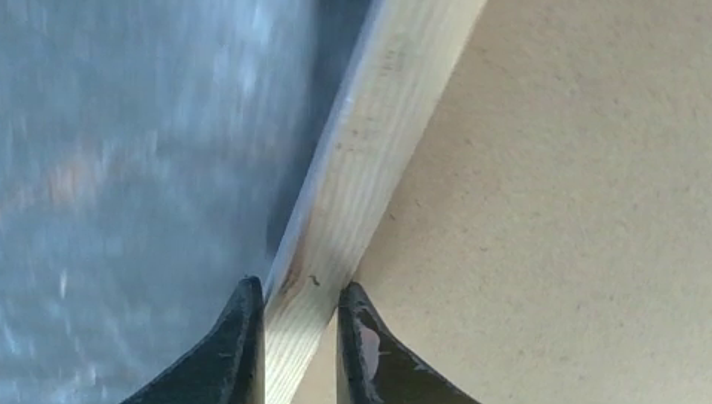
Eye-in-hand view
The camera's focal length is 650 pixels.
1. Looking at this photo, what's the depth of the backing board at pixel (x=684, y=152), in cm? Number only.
14.1
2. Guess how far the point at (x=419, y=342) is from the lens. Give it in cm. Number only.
17.7
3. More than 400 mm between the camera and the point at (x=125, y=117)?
no
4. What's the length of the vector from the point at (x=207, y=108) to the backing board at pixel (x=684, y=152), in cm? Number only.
10.2
